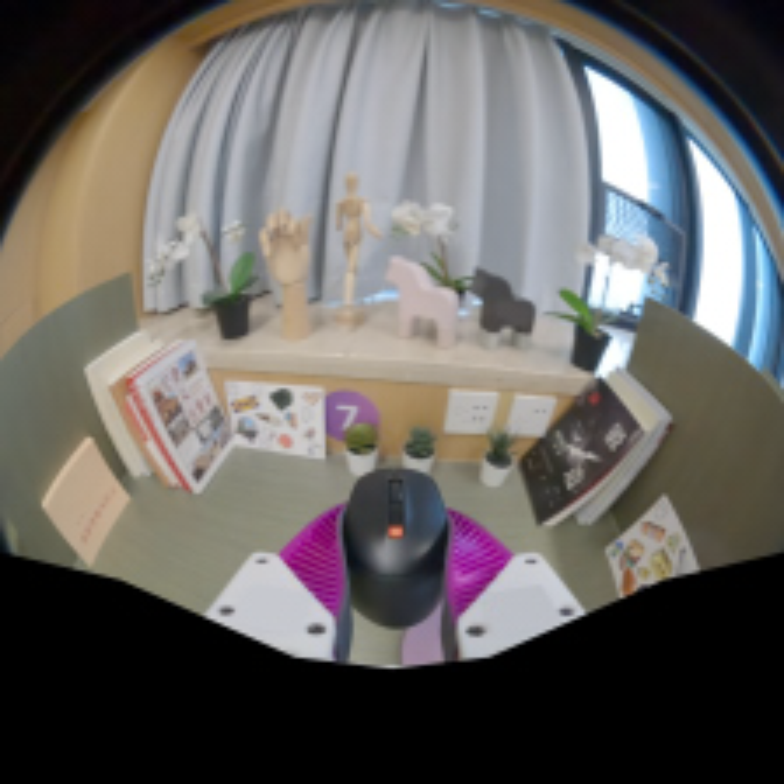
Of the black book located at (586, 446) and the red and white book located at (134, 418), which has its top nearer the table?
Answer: The red and white book is less tall.
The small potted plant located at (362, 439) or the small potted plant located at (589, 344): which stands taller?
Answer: It's the small potted plant located at (589, 344).
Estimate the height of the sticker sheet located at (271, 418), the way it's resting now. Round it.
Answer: I'd say 13 centimetres.
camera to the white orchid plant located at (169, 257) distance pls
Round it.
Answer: Looks like 44 centimetres.
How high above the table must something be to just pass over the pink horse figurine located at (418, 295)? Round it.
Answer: Its top is 35 centimetres up.
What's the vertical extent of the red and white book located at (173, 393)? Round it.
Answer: It's 24 centimetres tall.
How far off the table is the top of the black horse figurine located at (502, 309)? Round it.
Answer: It reaches 35 centimetres.
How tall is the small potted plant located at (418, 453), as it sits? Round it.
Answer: It's 10 centimetres tall.
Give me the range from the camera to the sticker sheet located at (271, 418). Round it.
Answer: Looks like 57 centimetres.
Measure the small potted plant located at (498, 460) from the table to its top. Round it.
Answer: Its top is 10 centimetres up.
